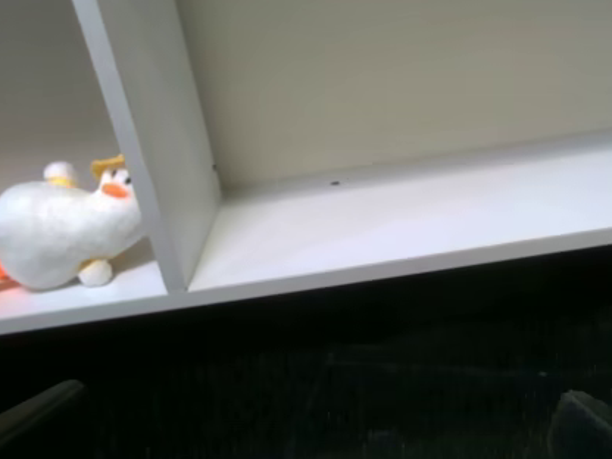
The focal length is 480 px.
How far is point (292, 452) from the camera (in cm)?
30.2
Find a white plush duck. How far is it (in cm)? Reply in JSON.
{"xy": [62, 227], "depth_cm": 33.5}
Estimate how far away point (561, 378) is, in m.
0.32
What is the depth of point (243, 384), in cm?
36.2
